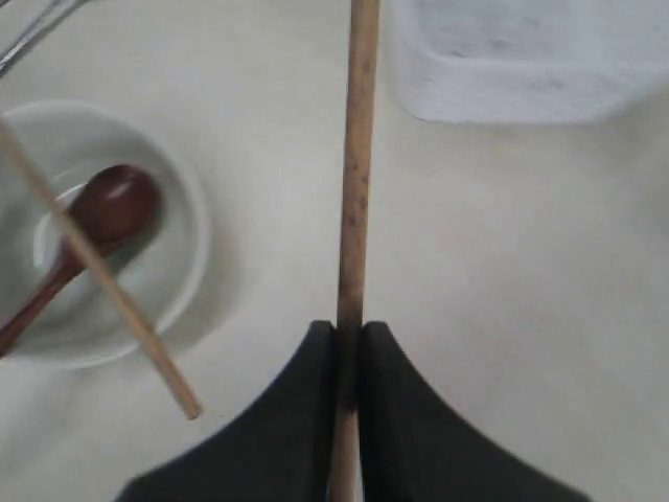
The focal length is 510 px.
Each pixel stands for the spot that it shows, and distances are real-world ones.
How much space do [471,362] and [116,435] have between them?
19.9 centimetres

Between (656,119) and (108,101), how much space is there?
0.33 m

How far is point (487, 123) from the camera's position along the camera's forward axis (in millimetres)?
314

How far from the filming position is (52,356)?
9.37 inches

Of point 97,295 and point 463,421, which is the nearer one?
point 463,421

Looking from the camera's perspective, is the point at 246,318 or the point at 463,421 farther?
the point at 246,318

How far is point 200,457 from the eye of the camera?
0.06 meters

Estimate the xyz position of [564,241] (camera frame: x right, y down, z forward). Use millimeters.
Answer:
(137, 6, 307)

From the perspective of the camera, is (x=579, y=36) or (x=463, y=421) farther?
(x=579, y=36)

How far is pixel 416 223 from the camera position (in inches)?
11.97

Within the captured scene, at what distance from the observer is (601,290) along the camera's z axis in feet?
1.00

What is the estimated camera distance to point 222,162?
304 millimetres

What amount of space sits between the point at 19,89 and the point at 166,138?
0.09 meters

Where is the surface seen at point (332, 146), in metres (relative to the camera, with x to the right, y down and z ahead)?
(0.000, -0.050, 0.308)

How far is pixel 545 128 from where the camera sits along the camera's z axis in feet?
1.04

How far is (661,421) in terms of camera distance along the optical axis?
297 millimetres

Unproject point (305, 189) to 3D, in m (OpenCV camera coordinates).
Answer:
(-0.016, -0.024, 0.304)

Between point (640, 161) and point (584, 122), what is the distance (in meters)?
0.04

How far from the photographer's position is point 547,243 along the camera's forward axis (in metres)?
0.31

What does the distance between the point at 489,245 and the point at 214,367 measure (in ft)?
0.57

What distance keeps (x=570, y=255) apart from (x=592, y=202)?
0.04m
